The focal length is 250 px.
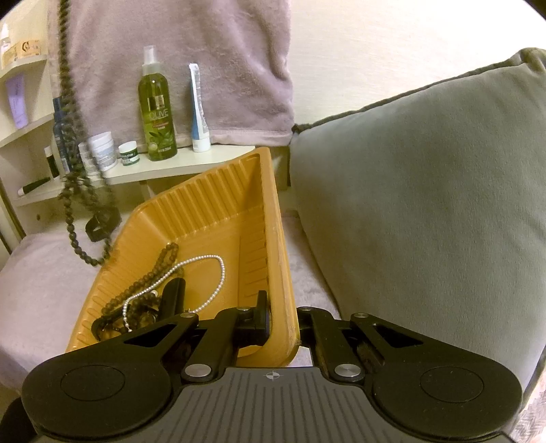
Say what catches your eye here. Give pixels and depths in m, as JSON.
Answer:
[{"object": "bedside shelf", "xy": [177, 164], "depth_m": 0.330}, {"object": "tube", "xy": [199, 109], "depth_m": 0.319}, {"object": "olive spray bottle", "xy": [157, 112], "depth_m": 0.302}, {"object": "grey cushion", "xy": [427, 211], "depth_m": 0.157}]

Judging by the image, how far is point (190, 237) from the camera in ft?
0.989

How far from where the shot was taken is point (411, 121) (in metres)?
0.168

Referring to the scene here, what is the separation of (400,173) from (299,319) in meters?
0.145

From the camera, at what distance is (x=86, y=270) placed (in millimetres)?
292

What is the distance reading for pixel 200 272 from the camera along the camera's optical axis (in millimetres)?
245

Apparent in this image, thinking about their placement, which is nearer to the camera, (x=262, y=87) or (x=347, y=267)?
(x=347, y=267)

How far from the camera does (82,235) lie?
357mm

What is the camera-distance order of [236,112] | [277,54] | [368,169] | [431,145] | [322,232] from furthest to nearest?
[236,112] → [277,54] → [322,232] → [368,169] → [431,145]

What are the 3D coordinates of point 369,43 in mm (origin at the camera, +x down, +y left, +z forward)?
(-337, -172, 325)

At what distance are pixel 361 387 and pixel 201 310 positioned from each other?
174 mm

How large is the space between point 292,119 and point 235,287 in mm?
288

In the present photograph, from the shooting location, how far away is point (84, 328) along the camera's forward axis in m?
0.148

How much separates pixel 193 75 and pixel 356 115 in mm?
225

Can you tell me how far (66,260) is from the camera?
0.307m

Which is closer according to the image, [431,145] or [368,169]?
[431,145]

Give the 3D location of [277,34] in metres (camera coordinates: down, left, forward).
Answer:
(-0.286, -0.009, 0.277)

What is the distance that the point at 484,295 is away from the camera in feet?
0.404
